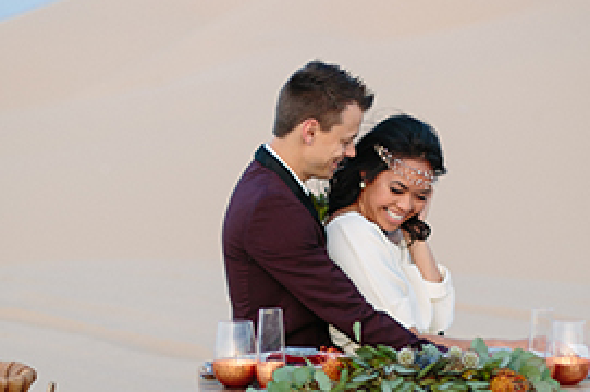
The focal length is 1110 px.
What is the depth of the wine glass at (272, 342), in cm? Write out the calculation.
Edge pixels: (266, 308), (265, 387)
Physical size: about 21.9 cm
Size in the image = sqrt((266 - 265)^2 + (387 - 308)^2) = 79 px
Depth = focal length * physical size / size in the image = 1110 * 21.9 / 79 = 307.7 cm
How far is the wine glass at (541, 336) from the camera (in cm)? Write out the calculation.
Edge pixels: (542, 309), (539, 355)
Physical size: about 13.2 cm
Size in the image = sqrt((542 - 539)^2 + (355 - 309)^2) = 46 px
Depth = focal length * physical size / size in the image = 1110 * 13.2 / 46 = 318.5 cm
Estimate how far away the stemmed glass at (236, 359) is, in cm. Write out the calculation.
Edge pixels: (234, 321), (234, 388)
Physical size: about 18.6 cm
Size in the image = 388 - 321 = 67 px
Depth = focal length * physical size / size in the image = 1110 * 18.6 / 67 = 308.1 cm
